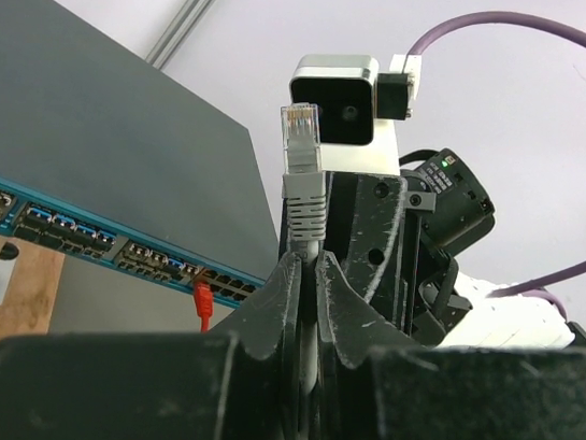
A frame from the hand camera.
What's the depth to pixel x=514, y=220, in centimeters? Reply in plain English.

Looks like 75.6 cm.

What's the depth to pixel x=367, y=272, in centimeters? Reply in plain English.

Looks like 18.5 cm.

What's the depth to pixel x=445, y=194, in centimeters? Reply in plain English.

Looks like 27.5 cm.

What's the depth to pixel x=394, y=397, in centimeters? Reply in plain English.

Looks like 3.2 cm.

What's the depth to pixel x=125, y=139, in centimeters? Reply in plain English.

Looks like 36.8 cm.

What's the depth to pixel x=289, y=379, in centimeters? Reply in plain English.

Looks like 6.4 cm.

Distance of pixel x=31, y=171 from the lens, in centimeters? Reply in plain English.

Looks like 27.1 cm.

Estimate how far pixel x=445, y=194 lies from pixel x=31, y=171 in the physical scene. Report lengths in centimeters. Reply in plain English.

Around 26.9 cm, point to point.

